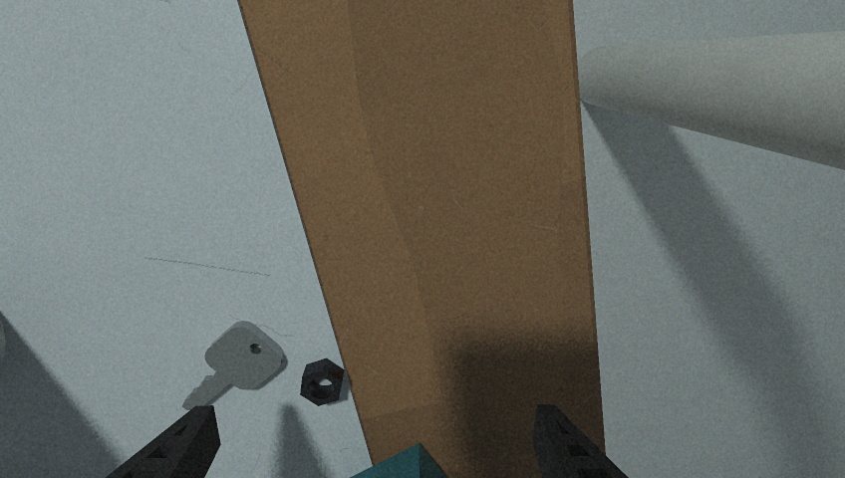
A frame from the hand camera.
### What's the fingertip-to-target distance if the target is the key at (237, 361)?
My estimate: 2.3 inches.

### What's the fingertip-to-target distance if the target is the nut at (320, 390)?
My estimate: 1.7 inches.

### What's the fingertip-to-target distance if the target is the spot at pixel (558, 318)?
My estimate: 2.8 inches.

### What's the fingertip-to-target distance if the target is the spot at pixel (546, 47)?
My estimate: 4.3 inches.

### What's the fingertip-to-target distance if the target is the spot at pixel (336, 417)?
My estimate: 2.0 inches.

